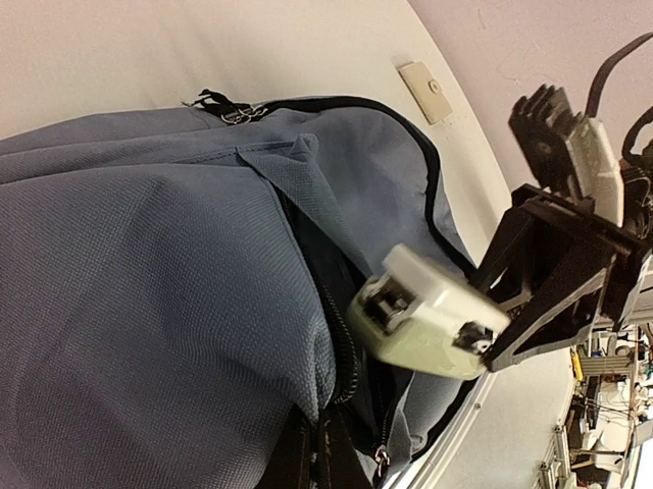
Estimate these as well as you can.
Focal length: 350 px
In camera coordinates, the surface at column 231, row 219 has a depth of 12.1 centimeters.
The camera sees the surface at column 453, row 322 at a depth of 12.7 centimeters.
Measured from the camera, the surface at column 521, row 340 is 14.5 centimeters away.
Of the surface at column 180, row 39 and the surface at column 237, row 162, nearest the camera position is the surface at column 237, row 162.
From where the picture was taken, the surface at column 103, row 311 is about 11.0 centimeters away.
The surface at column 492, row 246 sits 18.8 centimeters from the camera.
